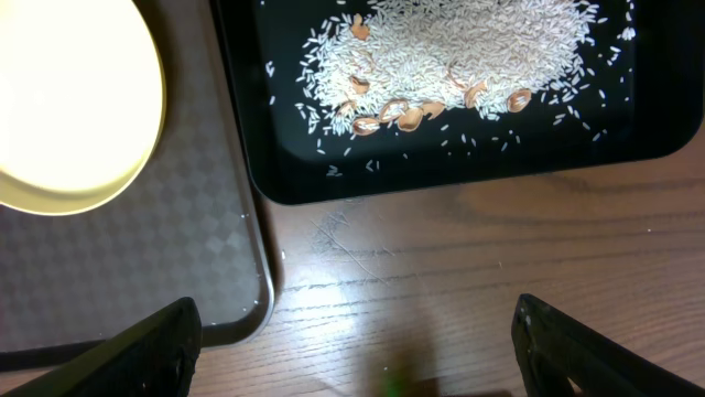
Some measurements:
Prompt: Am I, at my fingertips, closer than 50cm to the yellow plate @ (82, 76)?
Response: Yes.

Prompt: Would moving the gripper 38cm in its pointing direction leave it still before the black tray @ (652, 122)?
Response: No.

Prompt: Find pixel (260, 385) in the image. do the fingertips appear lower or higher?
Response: Higher.

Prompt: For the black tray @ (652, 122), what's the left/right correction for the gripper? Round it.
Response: Right by 21cm.

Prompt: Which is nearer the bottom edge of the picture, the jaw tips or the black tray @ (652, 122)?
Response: The jaw tips.

